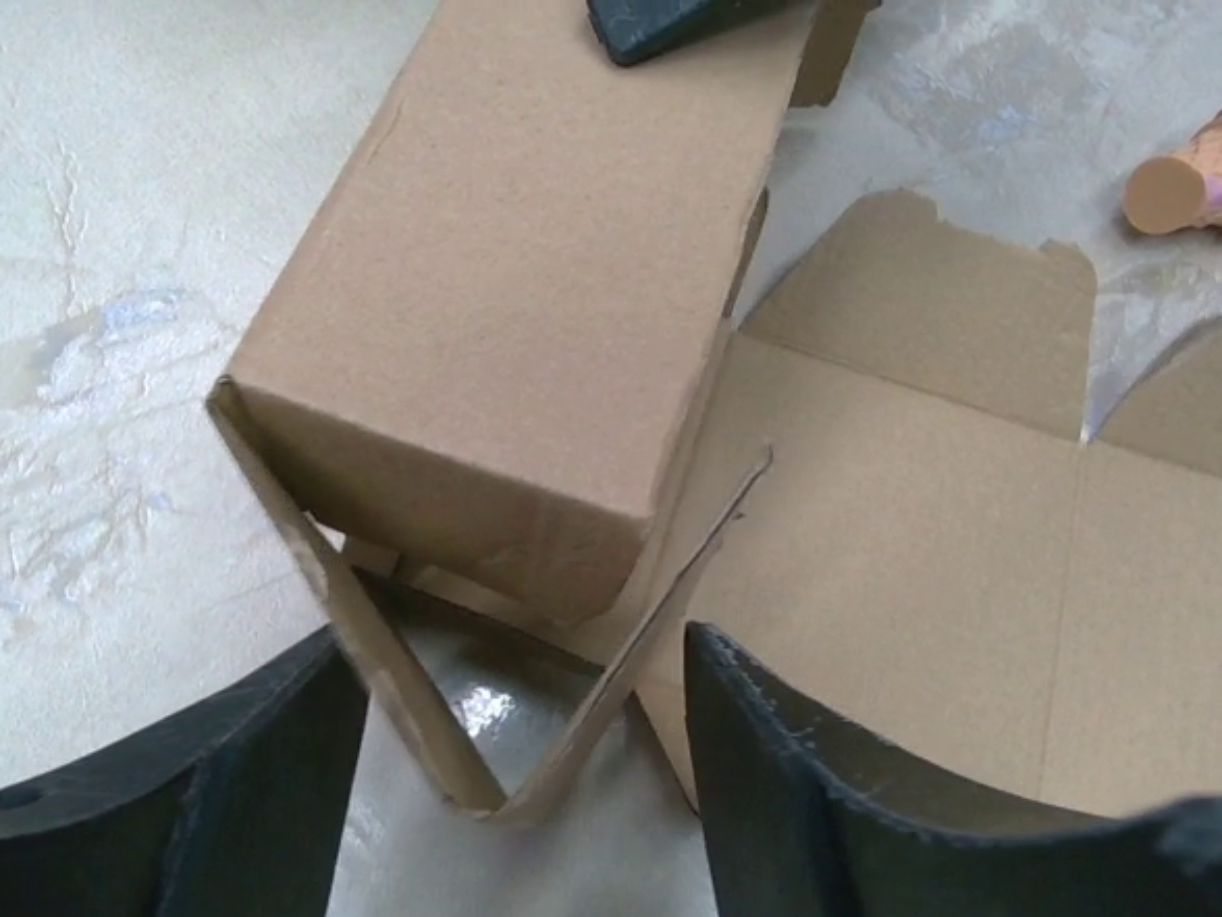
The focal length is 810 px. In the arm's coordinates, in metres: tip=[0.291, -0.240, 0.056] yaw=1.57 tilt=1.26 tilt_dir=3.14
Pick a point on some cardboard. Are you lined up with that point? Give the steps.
Cardboard: pixel (470, 369)
Where the gripper would land if it went straight down: (525, 639)
Error right in the picture ≈ -0.005 m
Error up in the picture ≈ 0.019 m
Picture right, in the arm's axes = (cos(yaw), sin(yaw)) = (cos(1.57), sin(1.57)) = (0.001, 1.000)
Picture up, in the arm's axes = (-sin(yaw), cos(yaw)) = (-1.000, 0.001)
Move = error right * picture right + error up * picture up = -0.005 * (0.001, 1.000) + 0.019 * (-1.000, 0.001) = (-0.019, -0.005) m
Goal = tip + move = (0.291, -0.240) + (-0.019, -0.005) = (0.272, -0.245) m
Length of the move = sqrt((-0.019)^2 + (-0.005)^2) = 0.01965 m
Lined up (within 0.02 m)? 0.01965 < 0.02, so yes
